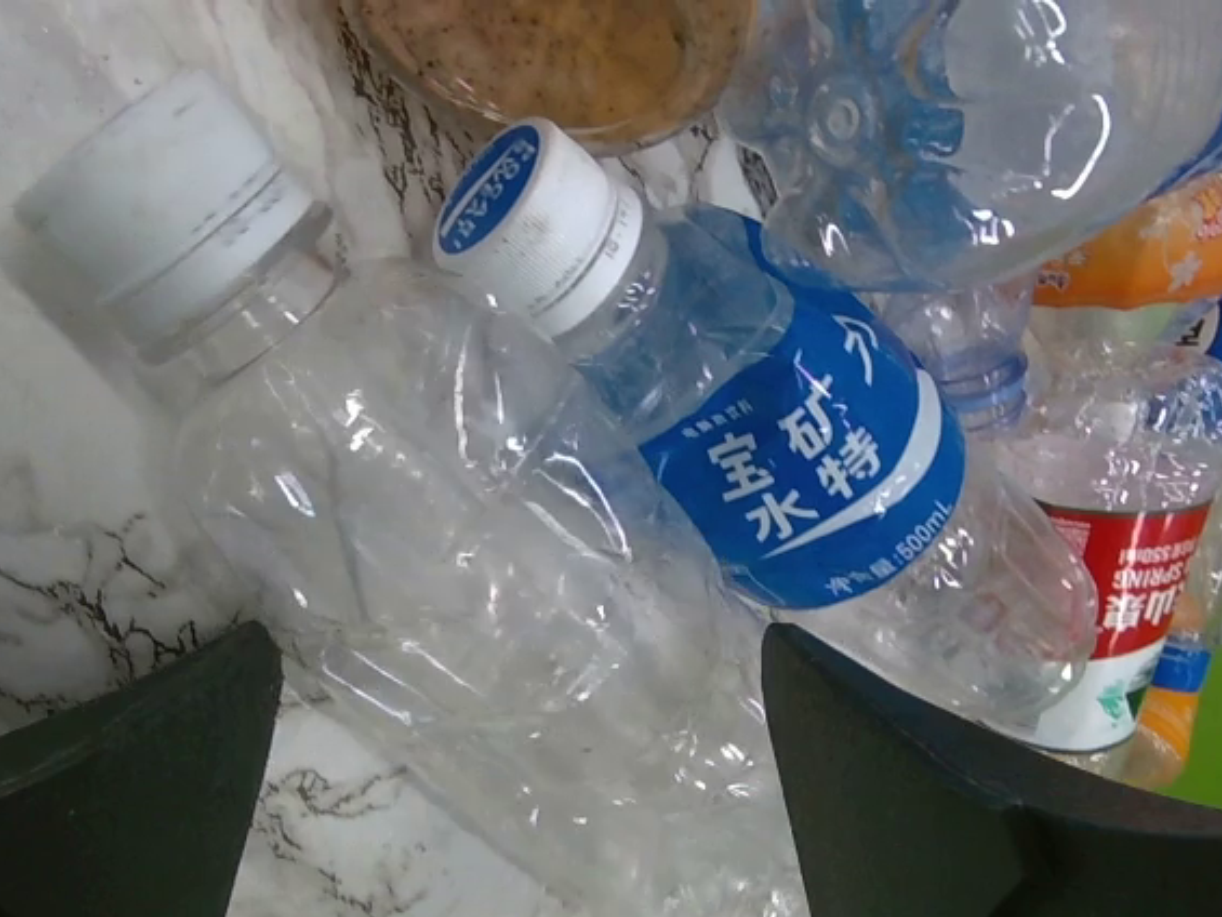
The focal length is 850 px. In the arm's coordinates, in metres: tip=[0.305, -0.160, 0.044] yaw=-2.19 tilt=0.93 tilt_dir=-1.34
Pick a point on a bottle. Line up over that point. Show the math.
Bottle: pixel (816, 459)
Going straight down, the gripper lands at: (420, 596)
Offset right in the picture ≈ 0.047 m
Offset up in the picture ≈ 0.030 m
Picture right, in the arm's axes = (cos(yaw), sin(yaw)) = (cos(-2.19), sin(-2.19)) = (-0.580, -0.814)
Picture up, in the arm's axes = (-sin(yaw), cos(yaw)) = (0.814, -0.580)
Move = offset right × picture right + offset up × picture up = 0.047 × (-0.580, -0.814) + 0.030 × (0.814, -0.580) = (-0.003, -0.056) m
Goal = tip + move = (0.305, -0.160) + (-0.003, -0.056) = (0.302, -0.216) m
Distance to move = √((-0.003)² + (-0.056)²) = 0.056 m
Lined up to begin with (within 0.02 m)? 0.056 ≥ 0.02, so no
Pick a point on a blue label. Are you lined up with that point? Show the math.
Blue label: pixel (494, 182)
Going straight down, the gripper lands at: (420, 596)
Offset right in the picture ≈ -0.004 m
Offset up in the picture ≈ 0.075 m
Picture right, in the arm's axes = (cos(yaw), sin(yaw)) = (cos(-2.19), sin(-2.19)) = (-0.580, -0.814)
Picture up, in the arm's axes = (-sin(yaw), cos(yaw)) = (0.814, -0.580)
Move = offset right × picture right + offset up × picture up = -0.004 × (-0.580, -0.814) + 0.075 × (0.814, -0.580) = (0.063, -0.040) m
Goal = tip + move = (0.305, -0.160) + (0.063, -0.040) = (0.368, -0.200) m
Distance to move = √(0.063² + (-0.040)²) = 0.075 m
Lined up (within 0.02 m)? 0.075 ≥ 0.02, so no
